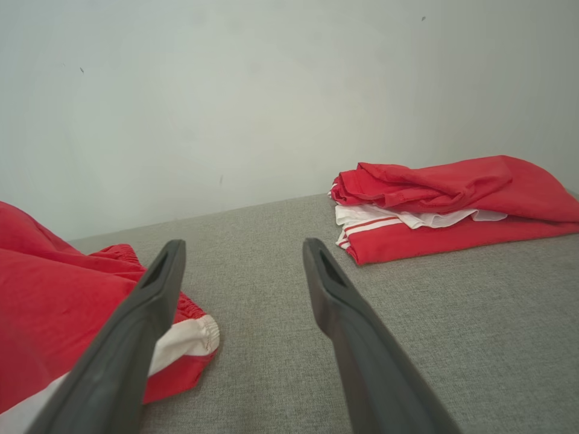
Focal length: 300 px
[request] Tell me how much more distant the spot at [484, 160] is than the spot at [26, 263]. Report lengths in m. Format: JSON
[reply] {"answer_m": 0.199}
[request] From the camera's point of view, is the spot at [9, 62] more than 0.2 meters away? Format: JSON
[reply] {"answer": true}
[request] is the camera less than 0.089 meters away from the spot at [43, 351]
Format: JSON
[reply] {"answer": false}
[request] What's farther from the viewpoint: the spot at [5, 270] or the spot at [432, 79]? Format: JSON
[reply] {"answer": "spot at [432, 79]"}
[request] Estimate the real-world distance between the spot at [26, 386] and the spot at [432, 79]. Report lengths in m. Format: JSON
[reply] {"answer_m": 0.622}
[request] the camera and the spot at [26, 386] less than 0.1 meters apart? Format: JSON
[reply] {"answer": false}
